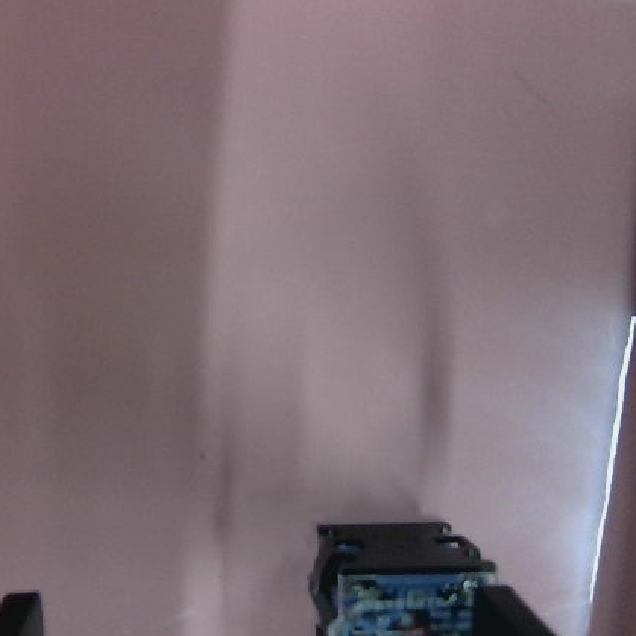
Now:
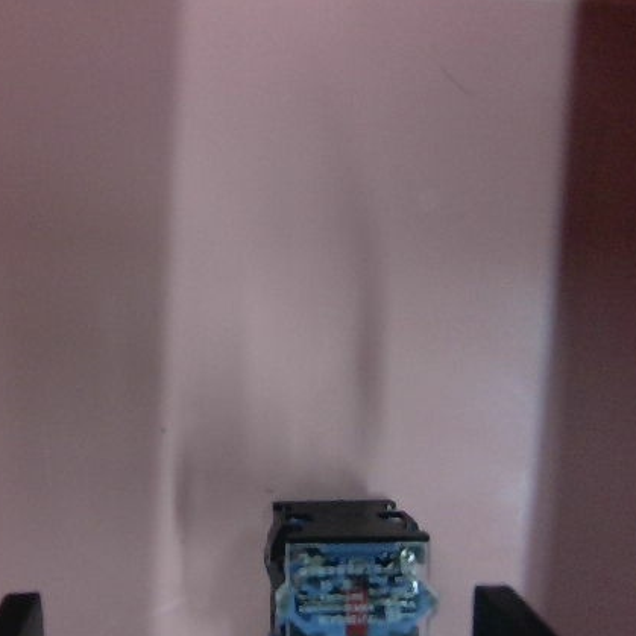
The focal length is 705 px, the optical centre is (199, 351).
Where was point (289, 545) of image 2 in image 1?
[342, 577]
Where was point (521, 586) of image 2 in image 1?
[584, 617]
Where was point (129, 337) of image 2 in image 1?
[167, 347]
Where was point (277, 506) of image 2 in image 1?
[322, 529]
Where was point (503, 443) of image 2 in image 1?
[567, 464]
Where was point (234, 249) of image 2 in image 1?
[281, 253]
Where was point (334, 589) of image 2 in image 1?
[392, 625]
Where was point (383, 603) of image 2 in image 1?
out of view
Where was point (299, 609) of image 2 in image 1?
out of view
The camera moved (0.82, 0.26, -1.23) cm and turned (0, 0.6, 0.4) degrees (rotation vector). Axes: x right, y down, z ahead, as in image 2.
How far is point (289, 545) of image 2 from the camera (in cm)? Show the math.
Match in image 1: (342, 577)
Lens distortion: small
With the camera's turn undone = (342, 577) rotated by (0, -0.6, -0.4) degrees = (336, 576)
Parallax in x = 336 - 289 = 47 px
Pixels from centre = 336 - 199 = 137 px
Depth = (focal length * move right - pixels from centre * move ahead) / parallax = (705 * 0.82 - 137 * (-1.23)) / 47 = (578.1 - (-168.51)) / 47 = 746.61 / 47 = 15.9 cm
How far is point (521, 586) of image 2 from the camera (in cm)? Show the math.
Match in image 1: (584, 617)
Lens distortion: small
With the camera's turn undone = (584, 617) rotated by (0, -0.6, -0.4) degrees = (576, 613)
Parallax in x = 576 - 521 = 55 px
Pixels from centre = 576 - 199 = 377 px
Depth = (focal length * move right - pixels from centre * move ahead) / parallax = (705 * 0.82 - 377 * (-1.23)) / 55 = (578.1 - (-463.71)) / 55 = 1041.81 / 55 = 18.9 cm
